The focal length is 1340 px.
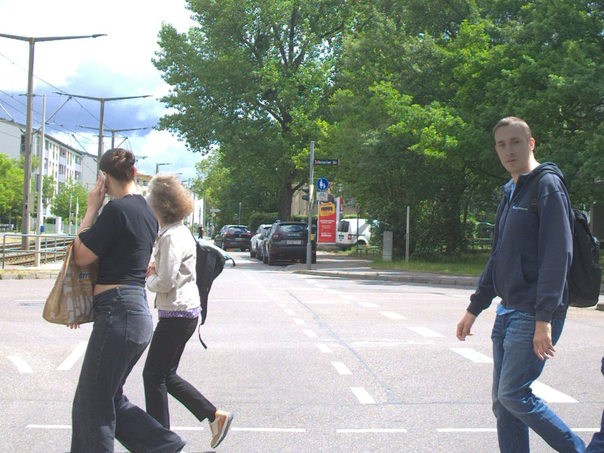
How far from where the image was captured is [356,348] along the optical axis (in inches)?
597

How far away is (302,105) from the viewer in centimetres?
7903

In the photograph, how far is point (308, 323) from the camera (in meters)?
18.6

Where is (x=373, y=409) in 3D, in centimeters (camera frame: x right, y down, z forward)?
(55, 141, 1040)

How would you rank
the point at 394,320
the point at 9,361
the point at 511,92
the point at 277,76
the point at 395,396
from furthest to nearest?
the point at 277,76 → the point at 511,92 → the point at 394,320 → the point at 9,361 → the point at 395,396

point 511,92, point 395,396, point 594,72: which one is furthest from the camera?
point 511,92

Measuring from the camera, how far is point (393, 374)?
1285 cm

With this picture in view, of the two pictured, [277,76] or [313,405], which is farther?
[277,76]

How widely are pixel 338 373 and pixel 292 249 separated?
122 feet

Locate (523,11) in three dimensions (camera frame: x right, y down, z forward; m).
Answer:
(7.65, -7.37, 46.45)

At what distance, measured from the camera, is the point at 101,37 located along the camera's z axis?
60670 millimetres

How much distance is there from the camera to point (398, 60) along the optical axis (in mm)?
49477

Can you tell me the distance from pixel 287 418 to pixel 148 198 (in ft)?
12.0

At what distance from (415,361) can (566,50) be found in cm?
2325

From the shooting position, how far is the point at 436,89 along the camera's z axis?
159 feet

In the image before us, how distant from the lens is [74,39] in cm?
6026

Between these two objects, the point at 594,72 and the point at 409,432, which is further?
the point at 594,72

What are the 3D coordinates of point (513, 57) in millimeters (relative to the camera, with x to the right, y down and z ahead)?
(6689, -5314, 42667)

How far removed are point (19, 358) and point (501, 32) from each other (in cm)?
3415

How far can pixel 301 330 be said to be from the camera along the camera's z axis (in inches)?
690

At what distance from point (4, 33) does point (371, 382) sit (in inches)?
2022

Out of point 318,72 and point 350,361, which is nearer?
point 350,361

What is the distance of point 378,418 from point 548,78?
3122 cm
